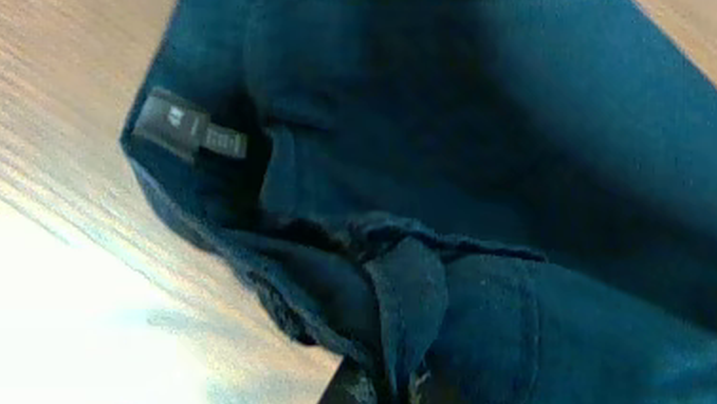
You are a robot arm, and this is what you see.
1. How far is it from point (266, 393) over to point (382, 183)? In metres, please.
Approx. 0.128 m.
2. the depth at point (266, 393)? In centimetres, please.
Approx. 33.4 cm.
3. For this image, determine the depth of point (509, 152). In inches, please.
Approx. 14.7 in.
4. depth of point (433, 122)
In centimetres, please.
Approx. 36.0 cm.
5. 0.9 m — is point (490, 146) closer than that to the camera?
Yep.
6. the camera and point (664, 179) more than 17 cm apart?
Yep.
